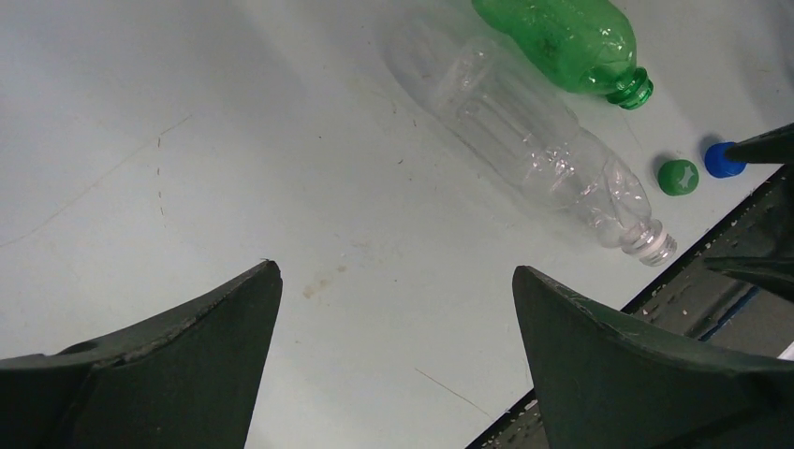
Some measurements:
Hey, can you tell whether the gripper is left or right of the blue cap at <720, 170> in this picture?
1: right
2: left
2: left
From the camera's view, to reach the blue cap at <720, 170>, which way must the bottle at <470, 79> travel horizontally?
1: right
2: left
1: right
